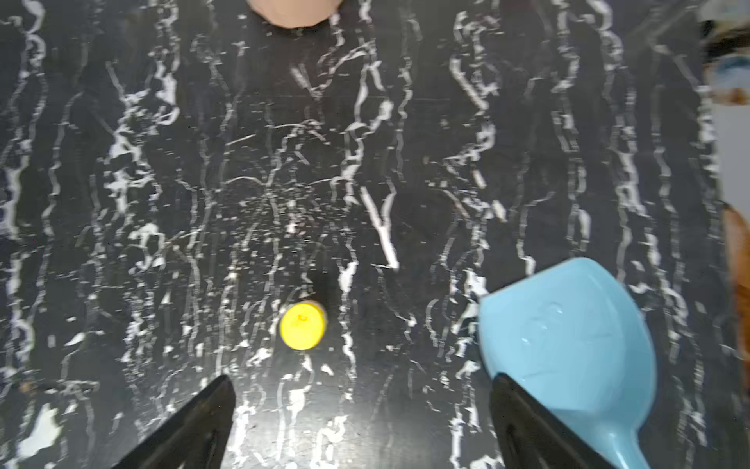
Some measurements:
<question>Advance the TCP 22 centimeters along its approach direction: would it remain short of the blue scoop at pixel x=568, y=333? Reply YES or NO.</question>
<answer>NO.</answer>
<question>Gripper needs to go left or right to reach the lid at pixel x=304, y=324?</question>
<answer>Left.</answer>
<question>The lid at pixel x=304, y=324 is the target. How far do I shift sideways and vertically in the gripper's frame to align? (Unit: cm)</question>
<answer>Left 4.7 centimeters, down 5.6 centimeters.</answer>
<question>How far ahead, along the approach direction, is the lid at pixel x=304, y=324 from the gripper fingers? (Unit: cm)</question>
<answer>8.9 centimeters.</answer>
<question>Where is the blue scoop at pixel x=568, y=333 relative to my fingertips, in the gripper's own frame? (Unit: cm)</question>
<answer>Right 18.5 centimeters, down 9.1 centimeters, forward 11.7 centimeters.</answer>
